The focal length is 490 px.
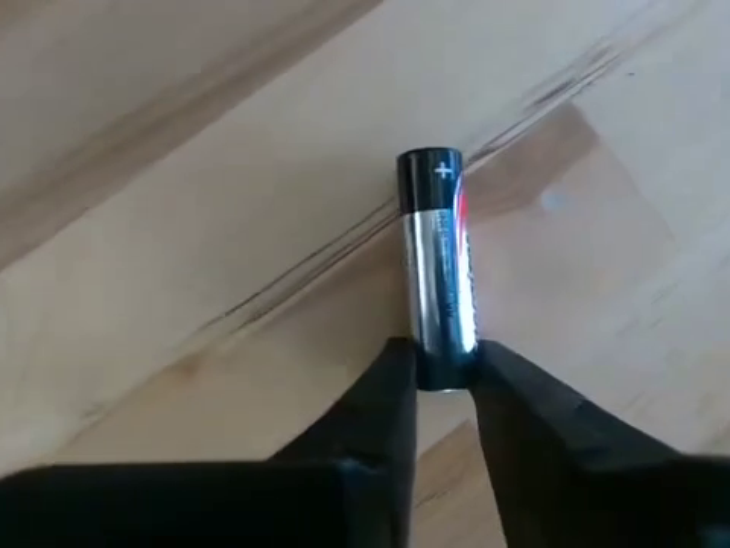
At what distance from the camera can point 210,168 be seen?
109 millimetres

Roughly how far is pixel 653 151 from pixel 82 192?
0.13 meters

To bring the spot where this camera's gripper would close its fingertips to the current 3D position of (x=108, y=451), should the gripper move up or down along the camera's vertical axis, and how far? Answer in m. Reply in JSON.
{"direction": "down", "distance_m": 0.019}

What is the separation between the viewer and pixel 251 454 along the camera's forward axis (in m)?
0.11

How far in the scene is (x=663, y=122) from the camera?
10.6 centimetres

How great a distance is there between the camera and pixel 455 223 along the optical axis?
94 millimetres

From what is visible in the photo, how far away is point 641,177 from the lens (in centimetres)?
10.5

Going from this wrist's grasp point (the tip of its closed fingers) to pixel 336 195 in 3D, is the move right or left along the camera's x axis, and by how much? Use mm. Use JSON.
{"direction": "left", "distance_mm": 25}

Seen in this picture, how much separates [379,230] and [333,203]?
0.038ft

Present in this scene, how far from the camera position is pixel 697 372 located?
4.05 inches

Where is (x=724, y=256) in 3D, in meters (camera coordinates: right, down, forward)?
(0.081, -0.004, 0.104)

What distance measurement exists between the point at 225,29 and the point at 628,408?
0.12 meters

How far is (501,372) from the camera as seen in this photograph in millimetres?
84

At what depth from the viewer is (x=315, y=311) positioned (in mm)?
107

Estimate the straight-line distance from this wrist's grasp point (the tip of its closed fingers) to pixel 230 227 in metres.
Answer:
0.06

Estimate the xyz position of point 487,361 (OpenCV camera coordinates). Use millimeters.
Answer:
(23, 16, 91)

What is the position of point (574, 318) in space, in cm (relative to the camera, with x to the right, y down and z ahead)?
(4.6, 1.0, 10.5)

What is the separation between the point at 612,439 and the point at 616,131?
0.245 feet

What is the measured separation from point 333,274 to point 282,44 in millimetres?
52

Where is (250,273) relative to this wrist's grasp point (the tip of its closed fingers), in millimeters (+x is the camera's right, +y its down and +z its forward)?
(-44, -19, 0)

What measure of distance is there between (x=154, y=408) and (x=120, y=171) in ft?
0.17

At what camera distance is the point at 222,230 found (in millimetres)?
109
